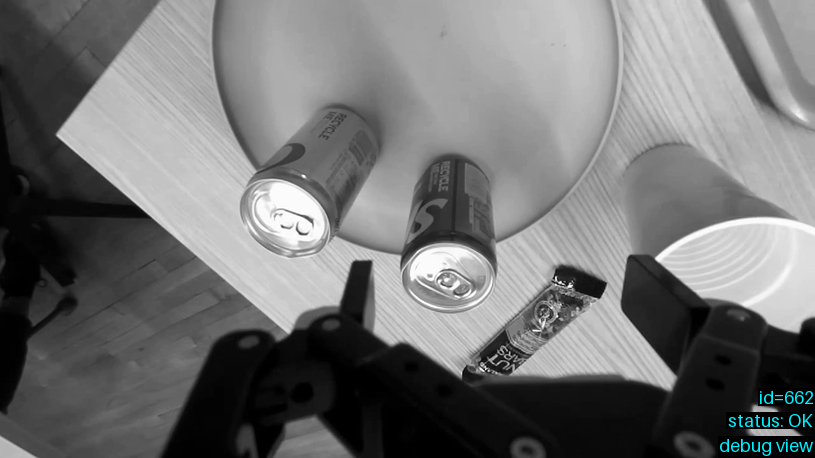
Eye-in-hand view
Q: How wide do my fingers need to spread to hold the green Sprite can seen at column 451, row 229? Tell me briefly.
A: Roughly 52 mm.
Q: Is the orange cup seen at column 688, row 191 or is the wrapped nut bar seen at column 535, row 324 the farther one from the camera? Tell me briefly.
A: the wrapped nut bar
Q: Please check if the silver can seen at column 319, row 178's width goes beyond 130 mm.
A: No
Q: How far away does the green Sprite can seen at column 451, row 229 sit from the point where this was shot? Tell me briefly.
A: Looks like 259 mm.
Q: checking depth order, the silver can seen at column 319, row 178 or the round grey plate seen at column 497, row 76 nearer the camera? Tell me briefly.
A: I'd say the silver can.
